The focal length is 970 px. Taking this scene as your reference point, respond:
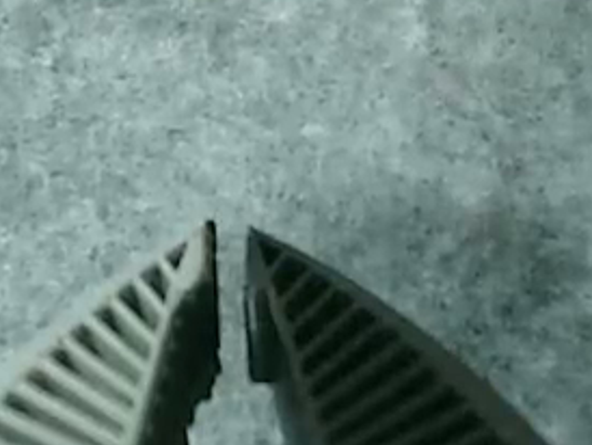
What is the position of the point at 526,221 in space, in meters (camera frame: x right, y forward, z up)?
(0.039, 0.164, 0.000)

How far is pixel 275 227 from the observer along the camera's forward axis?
0.169 meters

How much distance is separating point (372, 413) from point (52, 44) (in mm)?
104

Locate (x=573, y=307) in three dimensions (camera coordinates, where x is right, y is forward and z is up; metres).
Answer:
(0.046, 0.162, -0.014)

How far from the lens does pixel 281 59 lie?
172 mm

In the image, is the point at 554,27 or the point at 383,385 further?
the point at 554,27

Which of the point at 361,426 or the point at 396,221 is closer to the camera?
the point at 361,426

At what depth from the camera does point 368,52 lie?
0.171 meters

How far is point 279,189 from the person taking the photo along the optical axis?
0.556 ft

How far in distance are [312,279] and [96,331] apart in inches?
1.12

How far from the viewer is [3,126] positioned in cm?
17.6

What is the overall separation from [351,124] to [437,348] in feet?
0.221

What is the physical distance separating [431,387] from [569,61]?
84 mm

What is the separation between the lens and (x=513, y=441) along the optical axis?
0.096 m

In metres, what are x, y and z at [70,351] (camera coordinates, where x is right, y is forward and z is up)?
(-0.025, 0.109, -0.014)

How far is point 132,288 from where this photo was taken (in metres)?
0.121

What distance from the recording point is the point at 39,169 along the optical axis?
17.4 centimetres

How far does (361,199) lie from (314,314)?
0.170ft

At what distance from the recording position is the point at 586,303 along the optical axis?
16.1cm

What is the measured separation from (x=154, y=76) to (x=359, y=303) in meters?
0.073

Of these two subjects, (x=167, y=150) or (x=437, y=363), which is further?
(x=167, y=150)
